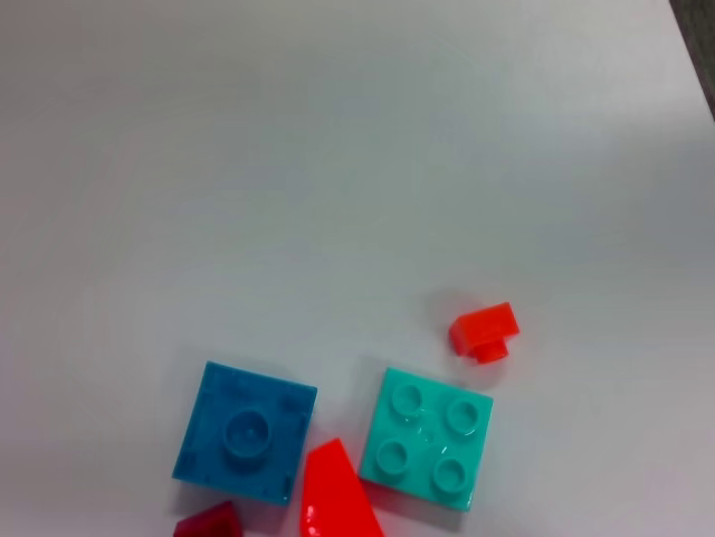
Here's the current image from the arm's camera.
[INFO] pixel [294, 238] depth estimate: 209mm
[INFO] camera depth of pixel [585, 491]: 191mm
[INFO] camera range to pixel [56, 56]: 225mm
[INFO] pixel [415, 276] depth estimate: 207mm
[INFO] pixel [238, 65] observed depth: 226mm
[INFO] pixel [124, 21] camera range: 229mm
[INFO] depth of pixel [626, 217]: 216mm
